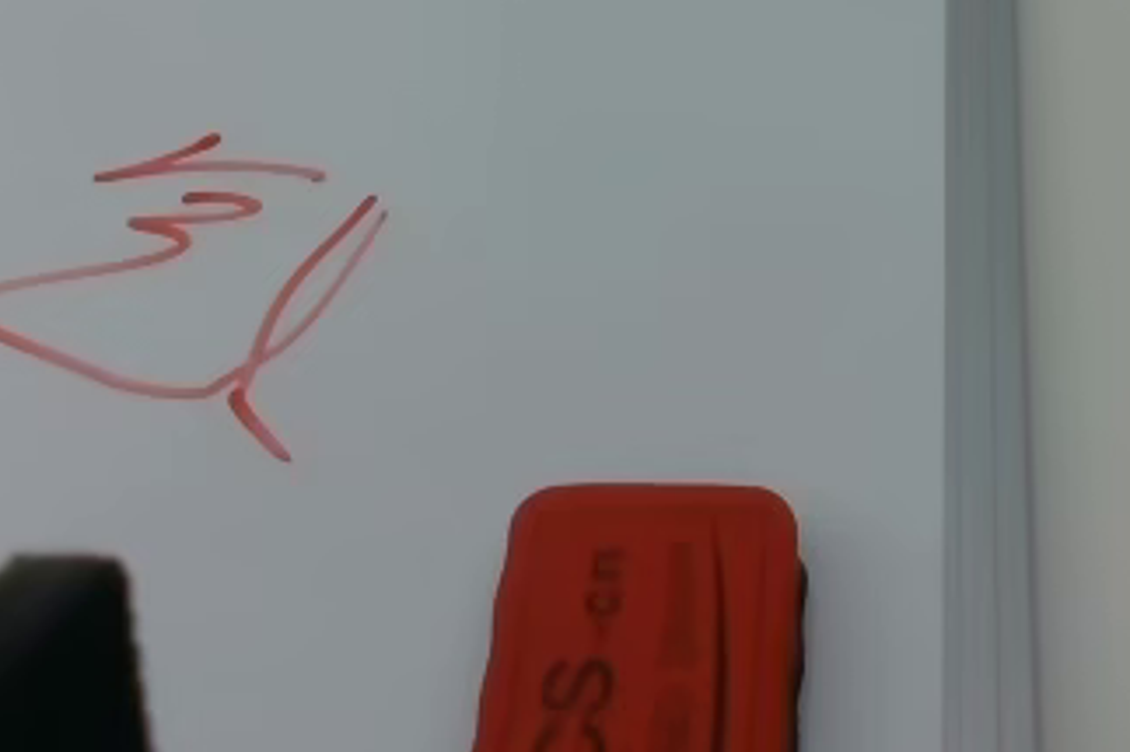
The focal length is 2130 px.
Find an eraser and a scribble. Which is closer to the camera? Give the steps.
Eraser: pixel (620, 704), depth ≈ 38.7 cm
Scribble: pixel (236, 389), depth ≈ 47.0 cm
Comparison: 38.7 < 47.0
Closer: eraser
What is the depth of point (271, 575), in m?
0.436
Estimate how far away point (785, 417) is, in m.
0.456
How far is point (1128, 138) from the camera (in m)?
0.513
